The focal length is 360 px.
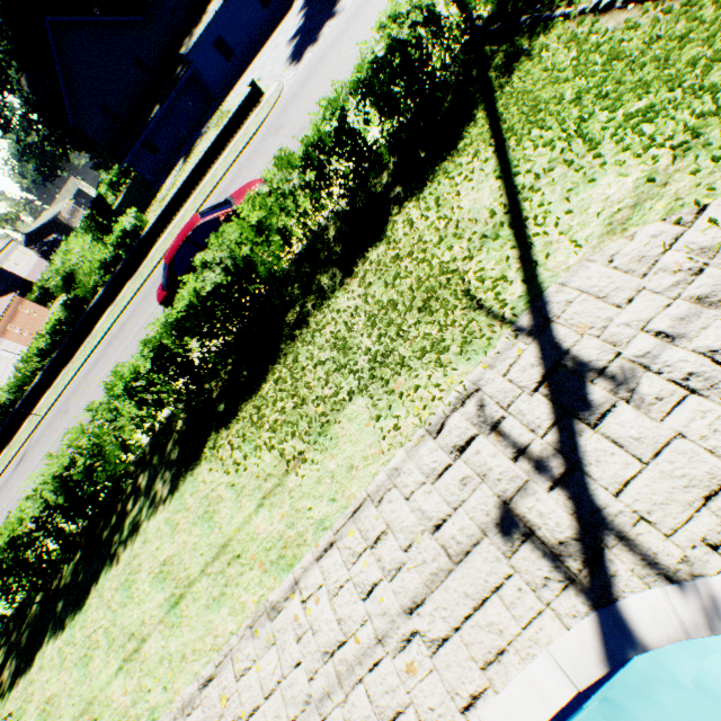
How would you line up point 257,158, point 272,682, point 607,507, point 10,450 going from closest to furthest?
point 607,507 → point 272,682 → point 257,158 → point 10,450

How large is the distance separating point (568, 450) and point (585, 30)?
707cm

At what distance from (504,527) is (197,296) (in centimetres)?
671

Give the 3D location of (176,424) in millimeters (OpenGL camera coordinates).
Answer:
(-4606, -1592, -9016)

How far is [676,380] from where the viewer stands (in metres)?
3.25

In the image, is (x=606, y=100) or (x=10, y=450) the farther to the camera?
(x=10, y=450)

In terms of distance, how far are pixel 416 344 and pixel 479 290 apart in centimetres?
116

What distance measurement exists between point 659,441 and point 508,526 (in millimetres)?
1543

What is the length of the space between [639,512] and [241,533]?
17.8 ft

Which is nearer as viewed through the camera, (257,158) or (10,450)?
(257,158)

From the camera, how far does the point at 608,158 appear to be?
4.69 m

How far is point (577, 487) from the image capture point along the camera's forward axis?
3.37 meters

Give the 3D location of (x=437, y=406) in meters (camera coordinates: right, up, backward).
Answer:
(1.00, -0.59, -4.68)

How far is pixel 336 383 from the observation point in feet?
19.7

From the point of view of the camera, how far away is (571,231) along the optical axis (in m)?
4.57

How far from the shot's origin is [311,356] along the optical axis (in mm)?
6727

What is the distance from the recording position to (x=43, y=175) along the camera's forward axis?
6700 cm

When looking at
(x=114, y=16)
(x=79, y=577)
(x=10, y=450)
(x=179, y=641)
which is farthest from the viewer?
(x=114, y=16)

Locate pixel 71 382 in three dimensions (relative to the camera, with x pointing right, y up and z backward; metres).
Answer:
(-15.29, -1.16, -19.08)

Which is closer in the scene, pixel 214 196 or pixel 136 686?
pixel 136 686

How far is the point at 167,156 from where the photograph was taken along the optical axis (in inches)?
1372

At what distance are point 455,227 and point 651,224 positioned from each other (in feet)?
8.50

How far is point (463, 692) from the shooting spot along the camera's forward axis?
323 centimetres
